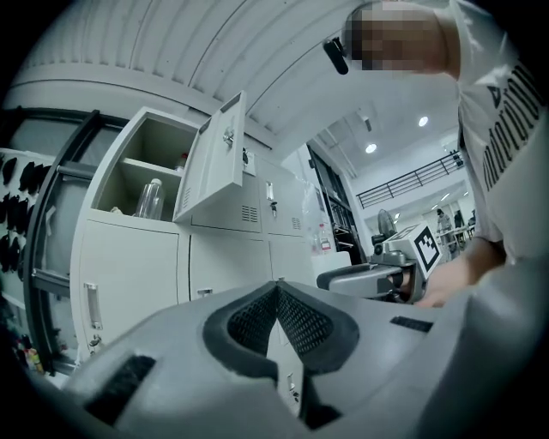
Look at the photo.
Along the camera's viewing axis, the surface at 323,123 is 122.2 cm out.
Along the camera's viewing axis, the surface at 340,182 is 533.7 cm out.
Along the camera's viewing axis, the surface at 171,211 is 55.1 cm out.
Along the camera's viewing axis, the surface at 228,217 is 43.1 cm out.
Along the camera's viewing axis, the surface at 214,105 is 102.6 cm out.
